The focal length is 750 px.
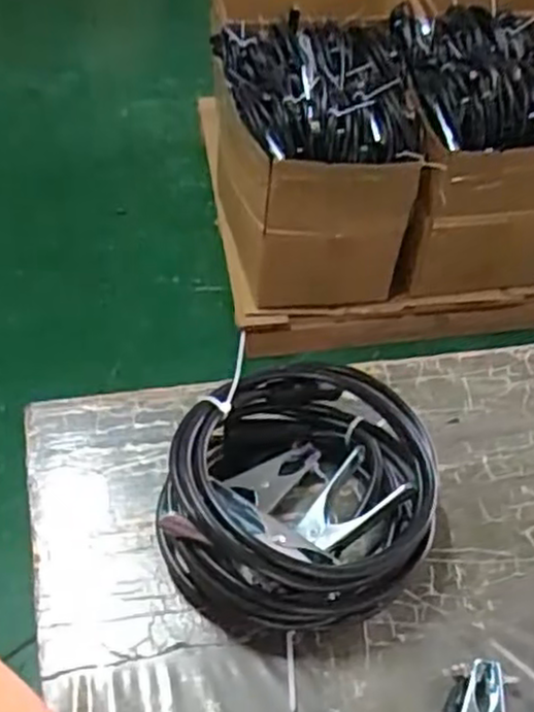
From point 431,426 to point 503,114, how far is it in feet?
2.983

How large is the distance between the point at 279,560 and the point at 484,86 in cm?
113.6

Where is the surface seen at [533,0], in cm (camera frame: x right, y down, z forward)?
(62.1, -79.8, 190.1)

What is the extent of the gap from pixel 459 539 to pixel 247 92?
108.3 cm

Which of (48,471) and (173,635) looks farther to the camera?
(48,471)

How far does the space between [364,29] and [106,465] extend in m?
1.220

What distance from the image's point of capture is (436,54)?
4.918 feet

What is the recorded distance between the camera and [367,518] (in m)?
0.530

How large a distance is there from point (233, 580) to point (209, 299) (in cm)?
131.1

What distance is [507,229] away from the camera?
1.530 m

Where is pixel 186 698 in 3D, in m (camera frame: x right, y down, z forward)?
(-0.057, 0.236, 0.485)

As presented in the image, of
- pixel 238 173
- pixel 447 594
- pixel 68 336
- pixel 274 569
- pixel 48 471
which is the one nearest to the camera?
pixel 274 569

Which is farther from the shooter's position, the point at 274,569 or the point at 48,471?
the point at 48,471

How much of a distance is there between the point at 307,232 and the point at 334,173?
129 millimetres

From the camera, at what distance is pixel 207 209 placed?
2.077 metres

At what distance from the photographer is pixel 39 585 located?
54.2 centimetres

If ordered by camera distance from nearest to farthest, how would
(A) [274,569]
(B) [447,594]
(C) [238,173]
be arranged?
1. (A) [274,569]
2. (B) [447,594]
3. (C) [238,173]

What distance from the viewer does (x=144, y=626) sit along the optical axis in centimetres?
51.8

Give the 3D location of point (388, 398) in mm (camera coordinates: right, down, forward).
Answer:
(92, 35, 570)

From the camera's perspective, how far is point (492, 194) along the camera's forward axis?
1459 mm

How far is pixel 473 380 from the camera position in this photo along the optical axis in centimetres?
68.8

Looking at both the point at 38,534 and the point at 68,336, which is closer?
the point at 38,534

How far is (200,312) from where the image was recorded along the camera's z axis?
5.785 ft
